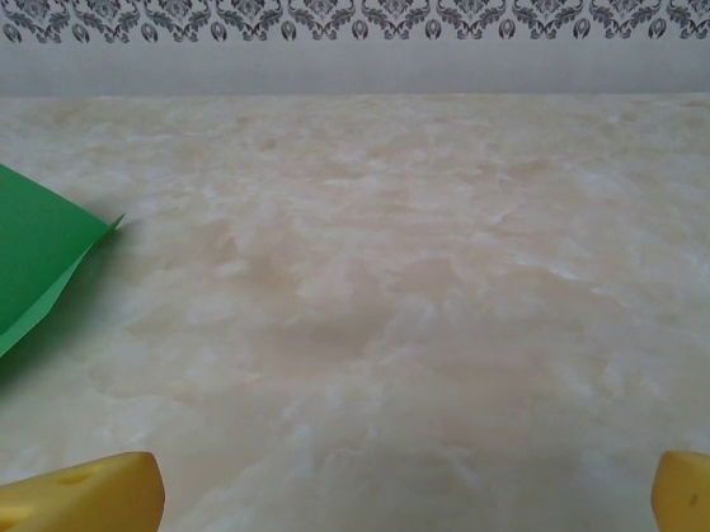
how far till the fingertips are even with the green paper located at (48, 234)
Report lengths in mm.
176mm

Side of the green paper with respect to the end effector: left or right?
Left

